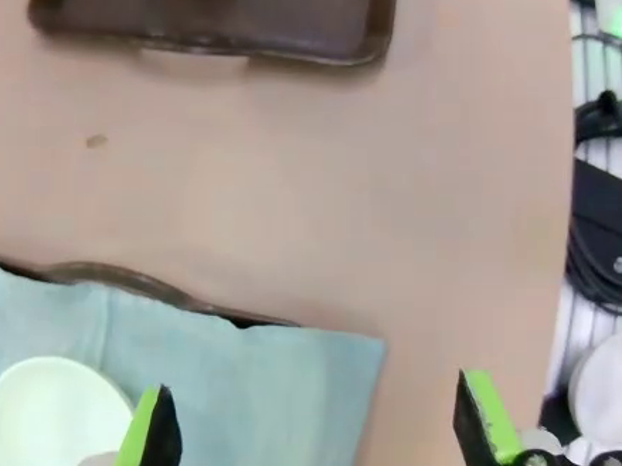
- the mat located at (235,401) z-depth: 32 cm
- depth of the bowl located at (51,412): 28 cm
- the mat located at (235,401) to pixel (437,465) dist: 15 cm
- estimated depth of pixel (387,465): 33 cm
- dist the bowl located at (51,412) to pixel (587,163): 54 cm
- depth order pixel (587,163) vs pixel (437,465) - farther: pixel (587,163)
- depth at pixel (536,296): 35 cm
